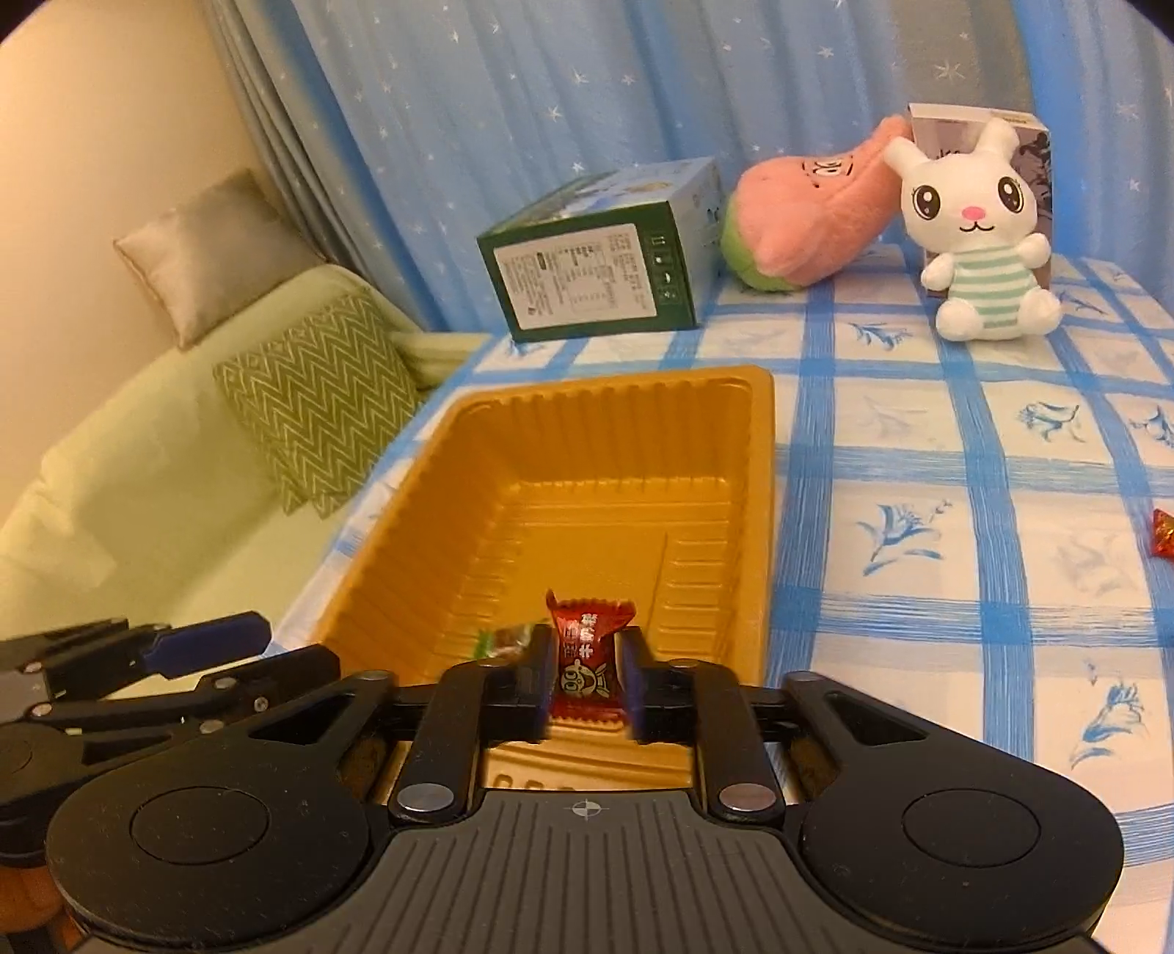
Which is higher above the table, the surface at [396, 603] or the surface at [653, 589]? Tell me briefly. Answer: Of the surface at [396, 603] and the surface at [653, 589], the surface at [396, 603] is higher.
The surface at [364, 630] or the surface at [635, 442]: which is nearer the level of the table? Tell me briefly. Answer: Of the surface at [364, 630] and the surface at [635, 442], the surface at [635, 442] is lower.
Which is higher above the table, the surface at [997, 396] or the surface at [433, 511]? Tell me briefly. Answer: Of the surface at [997, 396] and the surface at [433, 511], the surface at [433, 511] is higher.
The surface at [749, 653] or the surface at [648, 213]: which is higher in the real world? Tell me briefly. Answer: Of the surface at [749, 653] and the surface at [648, 213], the surface at [648, 213] is higher.
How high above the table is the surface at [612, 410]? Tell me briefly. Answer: Relative to the table, the height of the surface at [612, 410] is 49 mm.
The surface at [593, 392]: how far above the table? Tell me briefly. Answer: Measured up from the table, the surface at [593, 392] is at 62 mm.
